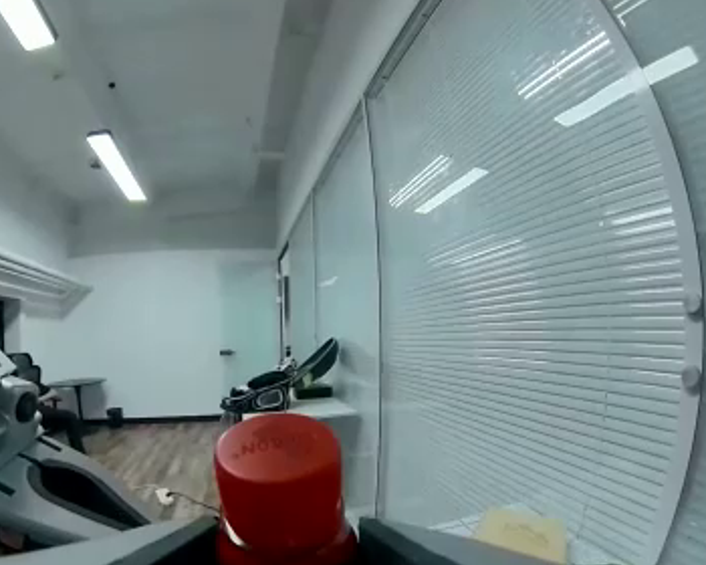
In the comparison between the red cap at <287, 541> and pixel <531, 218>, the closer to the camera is the red cap at <287, 541>.
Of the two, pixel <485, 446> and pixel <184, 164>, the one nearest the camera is pixel <485, 446>.
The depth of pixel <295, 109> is 3.1m.
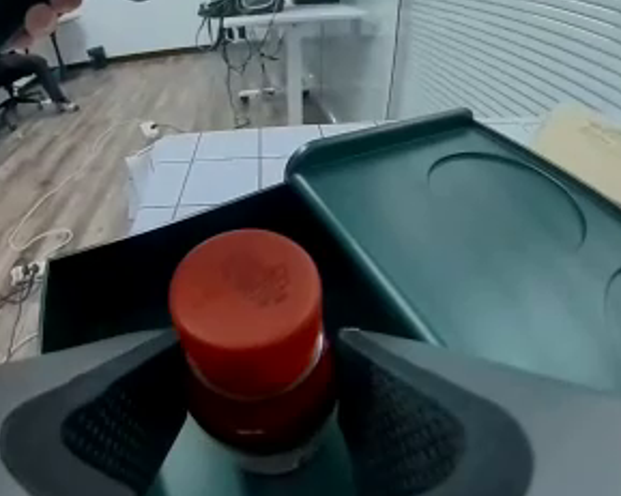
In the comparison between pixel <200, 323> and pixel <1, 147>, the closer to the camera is pixel <200, 323>.
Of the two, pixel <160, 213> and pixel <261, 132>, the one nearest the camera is pixel <160, 213>.
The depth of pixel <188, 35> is 3.3m.
